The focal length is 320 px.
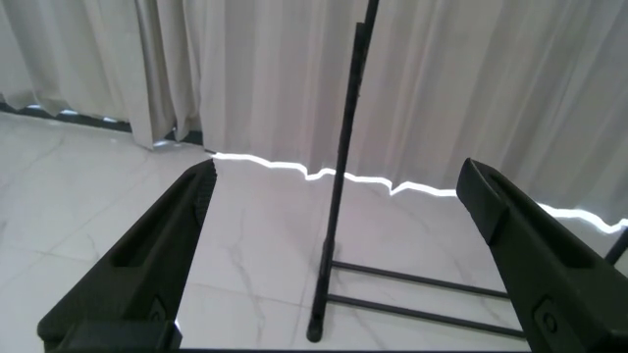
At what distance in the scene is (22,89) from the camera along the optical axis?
169.8 centimetres

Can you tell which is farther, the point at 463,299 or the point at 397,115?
the point at 397,115

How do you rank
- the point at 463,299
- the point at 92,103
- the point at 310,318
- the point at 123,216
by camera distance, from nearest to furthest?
the point at 310,318 → the point at 463,299 → the point at 123,216 → the point at 92,103

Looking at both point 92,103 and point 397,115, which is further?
point 92,103

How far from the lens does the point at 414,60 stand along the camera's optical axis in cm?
135.3

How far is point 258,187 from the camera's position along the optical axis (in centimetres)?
143.1

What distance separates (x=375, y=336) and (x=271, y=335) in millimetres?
279

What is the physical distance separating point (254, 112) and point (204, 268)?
84.0 cm

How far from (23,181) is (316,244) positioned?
119.4 cm

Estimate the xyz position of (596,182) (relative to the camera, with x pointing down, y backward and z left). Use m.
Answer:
(0.023, -1.501, -1.344)

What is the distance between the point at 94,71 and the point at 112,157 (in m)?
0.477

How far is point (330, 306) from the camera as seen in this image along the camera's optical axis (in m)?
0.928

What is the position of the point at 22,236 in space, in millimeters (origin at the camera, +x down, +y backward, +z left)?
(190, -1020, 933)

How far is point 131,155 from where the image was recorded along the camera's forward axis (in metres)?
1.527

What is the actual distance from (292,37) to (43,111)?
4.852 ft

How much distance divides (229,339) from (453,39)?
1.348m

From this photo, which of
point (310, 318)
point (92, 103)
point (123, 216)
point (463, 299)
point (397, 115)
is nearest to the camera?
point (310, 318)

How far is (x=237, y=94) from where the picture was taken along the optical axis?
5.047 ft

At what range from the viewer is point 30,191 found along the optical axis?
47.84 inches

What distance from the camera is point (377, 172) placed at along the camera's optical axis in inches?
64.53

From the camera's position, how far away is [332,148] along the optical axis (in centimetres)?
159.4

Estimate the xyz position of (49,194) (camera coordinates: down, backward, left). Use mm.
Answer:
(64, -1217, 1009)

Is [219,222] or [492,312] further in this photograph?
[219,222]
